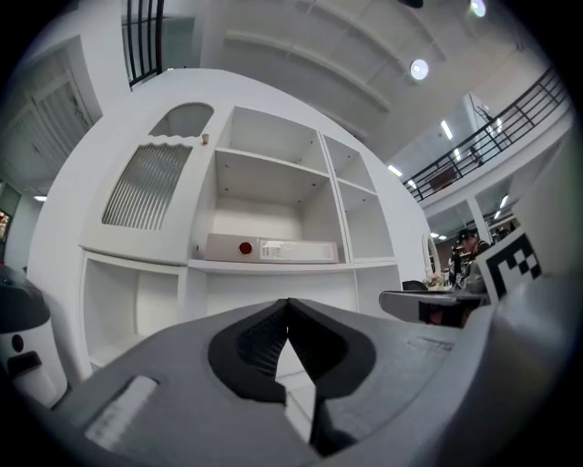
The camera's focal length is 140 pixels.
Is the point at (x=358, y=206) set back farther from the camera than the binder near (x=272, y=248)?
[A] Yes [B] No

[A]

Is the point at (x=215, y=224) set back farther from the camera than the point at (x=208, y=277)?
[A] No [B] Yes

[B]

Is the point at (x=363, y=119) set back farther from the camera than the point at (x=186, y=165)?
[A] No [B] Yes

[B]

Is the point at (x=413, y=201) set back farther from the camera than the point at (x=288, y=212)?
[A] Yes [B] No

[A]

